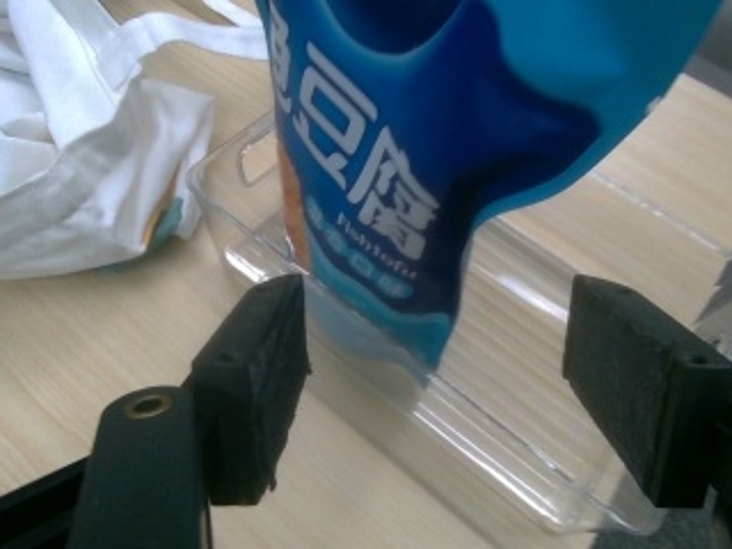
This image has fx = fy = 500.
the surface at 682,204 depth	14.0 in
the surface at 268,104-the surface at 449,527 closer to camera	the surface at 449,527
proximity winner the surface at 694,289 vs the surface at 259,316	the surface at 259,316
